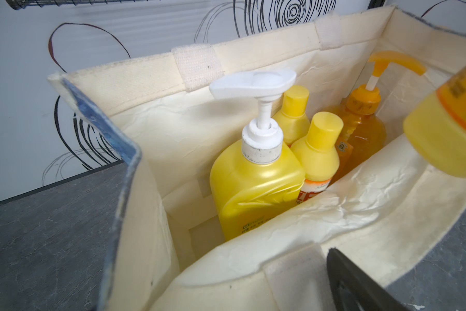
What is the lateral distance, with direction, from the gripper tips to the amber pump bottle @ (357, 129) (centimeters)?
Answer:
right 15.4 centimeters
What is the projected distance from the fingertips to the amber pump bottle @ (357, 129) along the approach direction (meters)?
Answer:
~0.169 meters
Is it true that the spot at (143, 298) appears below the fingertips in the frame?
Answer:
yes
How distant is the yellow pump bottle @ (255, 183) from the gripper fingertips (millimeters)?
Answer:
~62 millimeters
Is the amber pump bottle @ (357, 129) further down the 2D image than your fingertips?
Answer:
no
